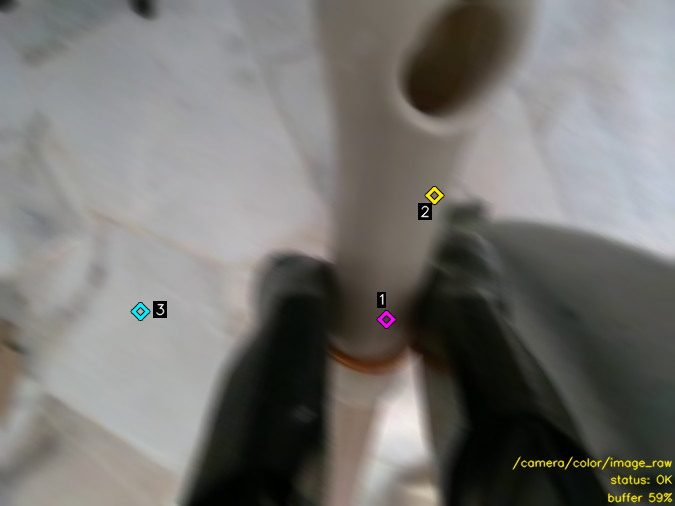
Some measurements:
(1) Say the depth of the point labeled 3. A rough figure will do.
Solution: 25 inches.
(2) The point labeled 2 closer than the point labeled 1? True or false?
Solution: True.
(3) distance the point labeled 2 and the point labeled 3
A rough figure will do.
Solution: 26 inches.
